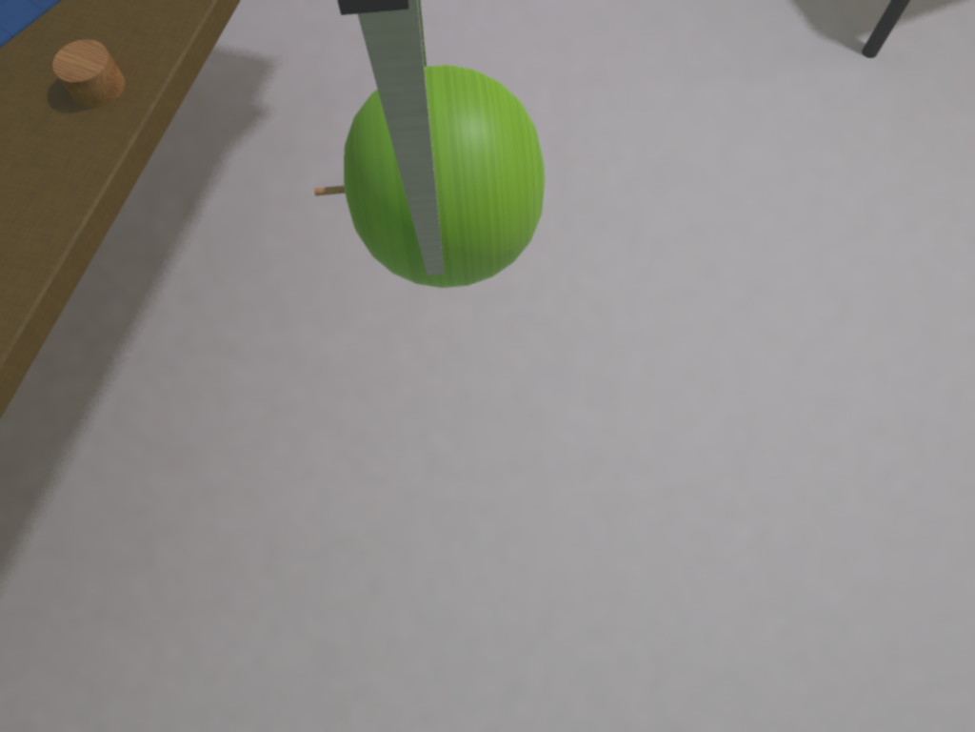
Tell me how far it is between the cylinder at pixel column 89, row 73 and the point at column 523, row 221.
19.1 in
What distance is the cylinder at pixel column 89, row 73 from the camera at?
22.1 in
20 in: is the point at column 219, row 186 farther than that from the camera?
yes
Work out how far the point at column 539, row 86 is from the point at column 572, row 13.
7.3 in
